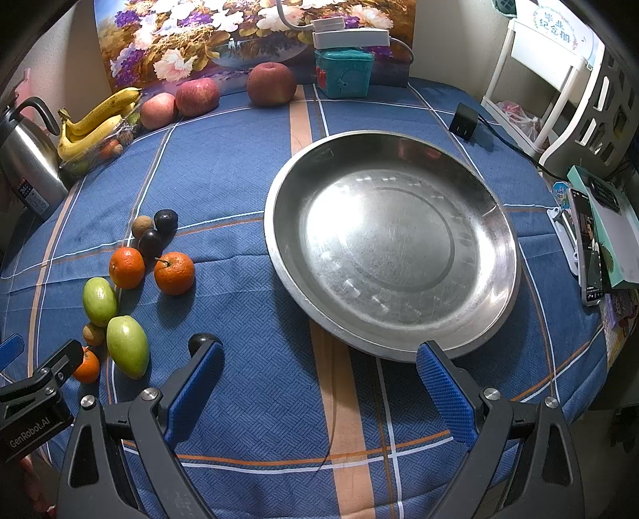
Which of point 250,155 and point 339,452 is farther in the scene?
point 250,155

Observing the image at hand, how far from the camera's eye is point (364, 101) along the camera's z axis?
31.5 cm

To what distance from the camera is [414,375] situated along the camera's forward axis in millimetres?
164

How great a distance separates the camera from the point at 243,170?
0.804 feet

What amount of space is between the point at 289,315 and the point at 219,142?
24.7 centimetres

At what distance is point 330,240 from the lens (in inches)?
8.30

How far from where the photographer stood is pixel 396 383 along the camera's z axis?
0.162m

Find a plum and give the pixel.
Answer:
[198, 342]

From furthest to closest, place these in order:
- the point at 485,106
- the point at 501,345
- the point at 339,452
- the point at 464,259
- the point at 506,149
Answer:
the point at 485,106
the point at 506,149
the point at 464,259
the point at 501,345
the point at 339,452

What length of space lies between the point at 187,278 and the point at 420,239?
0.677 ft

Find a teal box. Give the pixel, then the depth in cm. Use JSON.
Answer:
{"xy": [343, 72], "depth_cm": 27.4}

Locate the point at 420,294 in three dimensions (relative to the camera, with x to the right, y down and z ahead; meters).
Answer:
(0.085, 0.016, 0.191)

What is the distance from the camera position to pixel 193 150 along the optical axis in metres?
0.266

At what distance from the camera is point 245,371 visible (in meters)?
0.165

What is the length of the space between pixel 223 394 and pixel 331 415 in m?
0.080

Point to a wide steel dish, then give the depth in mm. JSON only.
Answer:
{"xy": [392, 243], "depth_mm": 210}

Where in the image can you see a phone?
(586,247)

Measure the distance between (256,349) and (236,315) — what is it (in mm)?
31

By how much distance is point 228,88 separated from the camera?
1.077 ft

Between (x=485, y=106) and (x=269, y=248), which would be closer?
(x=269, y=248)

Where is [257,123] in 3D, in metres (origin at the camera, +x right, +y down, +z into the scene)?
(-0.084, -0.209, 0.284)
